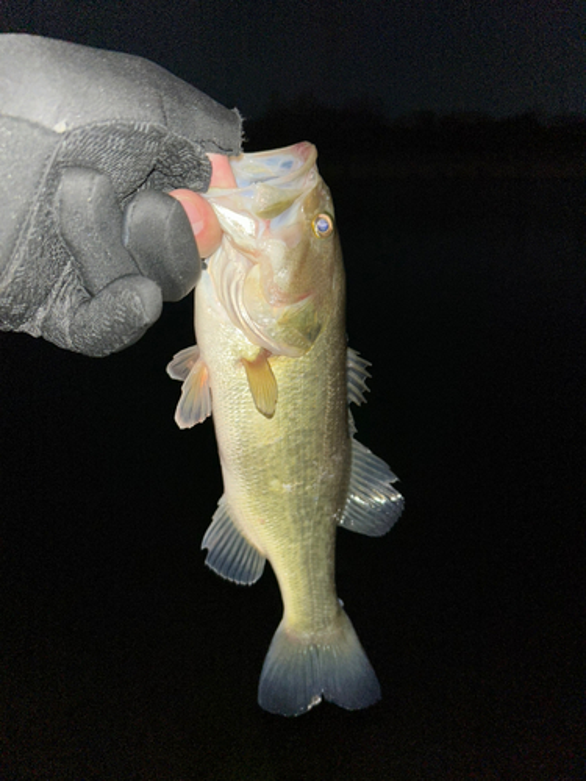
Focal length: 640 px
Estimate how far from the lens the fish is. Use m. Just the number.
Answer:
0.319
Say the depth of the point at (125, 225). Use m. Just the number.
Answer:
0.213
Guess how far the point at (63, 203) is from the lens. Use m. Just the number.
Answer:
0.204
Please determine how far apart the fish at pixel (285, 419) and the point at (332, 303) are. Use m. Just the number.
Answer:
0.063
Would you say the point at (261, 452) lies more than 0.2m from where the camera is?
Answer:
Yes.
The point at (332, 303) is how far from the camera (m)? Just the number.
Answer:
0.296
